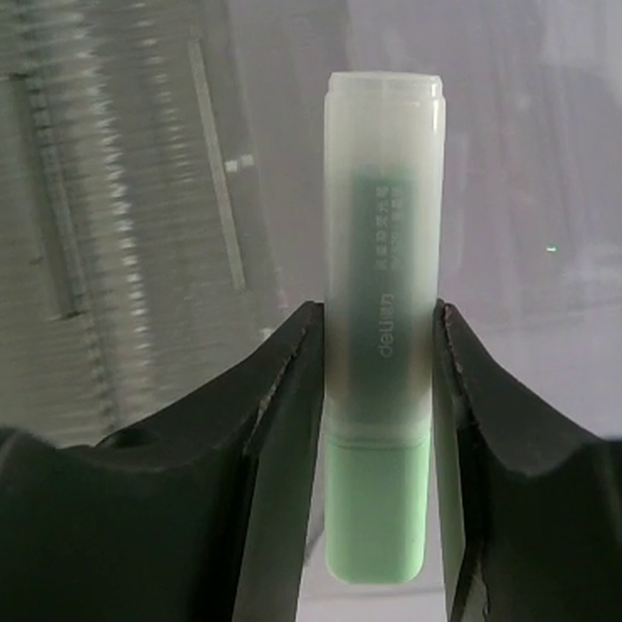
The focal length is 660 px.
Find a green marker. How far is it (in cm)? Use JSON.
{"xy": [384, 125], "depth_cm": 12.5}
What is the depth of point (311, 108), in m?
0.35
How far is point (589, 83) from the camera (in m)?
0.34
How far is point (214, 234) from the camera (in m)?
0.18
